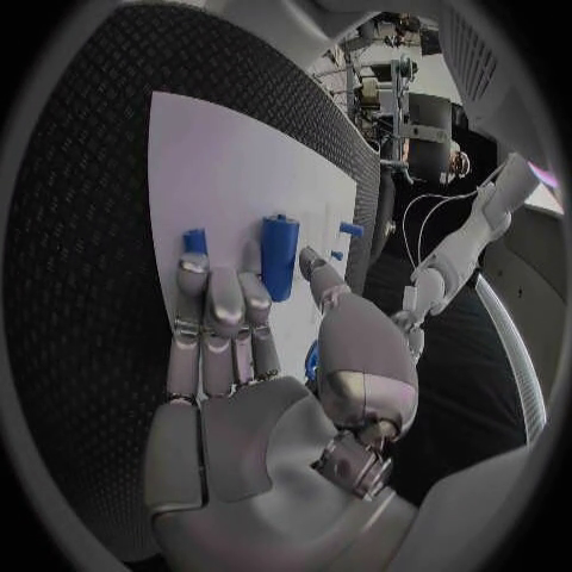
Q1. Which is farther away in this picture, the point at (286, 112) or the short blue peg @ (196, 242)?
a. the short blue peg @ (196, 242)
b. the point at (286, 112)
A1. b. the point at (286, 112)

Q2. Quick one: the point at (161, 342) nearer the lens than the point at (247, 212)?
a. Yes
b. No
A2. a. Yes

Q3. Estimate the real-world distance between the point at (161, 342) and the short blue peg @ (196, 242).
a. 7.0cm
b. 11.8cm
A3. a. 7.0cm

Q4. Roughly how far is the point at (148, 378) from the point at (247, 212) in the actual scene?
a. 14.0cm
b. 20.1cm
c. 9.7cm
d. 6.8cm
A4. a. 14.0cm

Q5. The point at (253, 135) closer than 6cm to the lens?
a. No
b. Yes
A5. a. No

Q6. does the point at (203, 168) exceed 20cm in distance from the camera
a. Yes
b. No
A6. b. No

